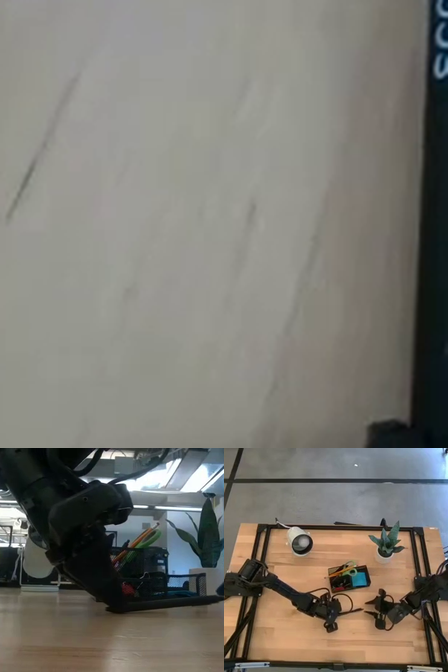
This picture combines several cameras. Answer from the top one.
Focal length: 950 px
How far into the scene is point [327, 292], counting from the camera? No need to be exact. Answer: Roughly 0.09m.
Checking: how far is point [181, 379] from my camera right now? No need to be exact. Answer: About 0.09m.
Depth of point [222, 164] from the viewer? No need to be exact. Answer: Depth: 0.10m.
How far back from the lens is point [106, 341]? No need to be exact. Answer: Point [106, 341] sits about 0.09m away.
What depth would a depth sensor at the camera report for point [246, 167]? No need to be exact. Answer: Somewhere near 0.10m.
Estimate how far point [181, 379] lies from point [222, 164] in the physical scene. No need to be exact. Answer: About 0.02m apart.
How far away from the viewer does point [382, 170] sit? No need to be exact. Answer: Depth: 0.10m.
